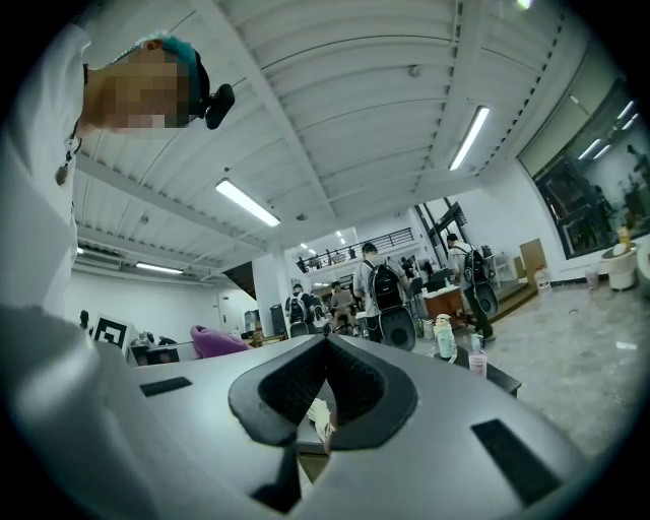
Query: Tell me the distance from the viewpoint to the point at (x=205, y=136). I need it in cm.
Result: About 103 cm.
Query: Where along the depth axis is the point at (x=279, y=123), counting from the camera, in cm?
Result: The depth is 107 cm.
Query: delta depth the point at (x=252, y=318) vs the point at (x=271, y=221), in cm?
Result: Close to 200 cm.
